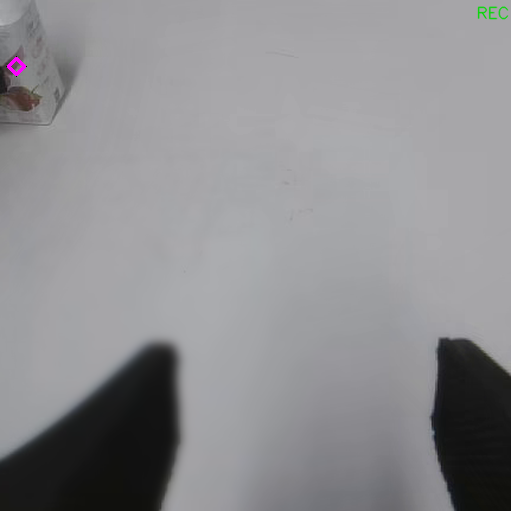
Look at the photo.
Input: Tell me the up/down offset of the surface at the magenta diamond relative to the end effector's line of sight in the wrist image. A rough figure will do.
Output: 23 millimeters up.
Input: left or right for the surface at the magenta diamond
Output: Left.
